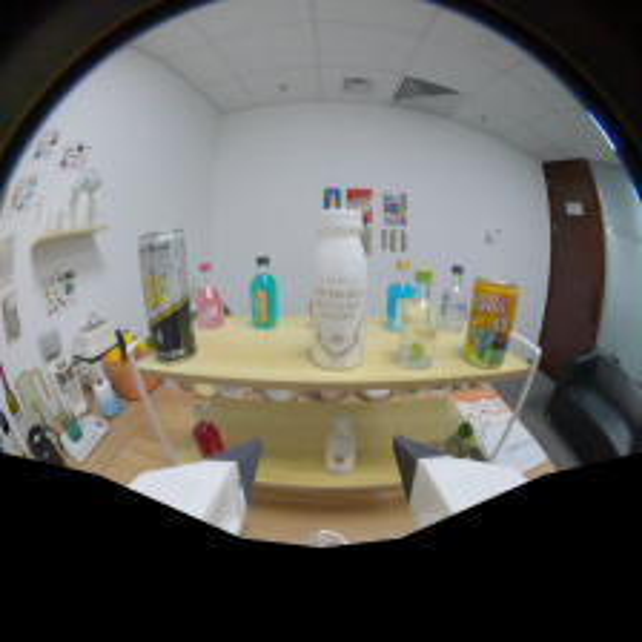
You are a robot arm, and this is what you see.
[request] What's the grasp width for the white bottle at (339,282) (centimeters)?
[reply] Maybe 4.6 cm.
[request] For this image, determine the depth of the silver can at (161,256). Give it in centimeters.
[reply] The silver can at (161,256) sits about 20.5 cm away.
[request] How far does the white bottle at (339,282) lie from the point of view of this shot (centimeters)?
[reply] Its depth is about 21.4 cm.
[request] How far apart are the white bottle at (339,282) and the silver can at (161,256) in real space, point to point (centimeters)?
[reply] roughly 17.6 cm
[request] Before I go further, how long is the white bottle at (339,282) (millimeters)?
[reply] It's 145 mm long.
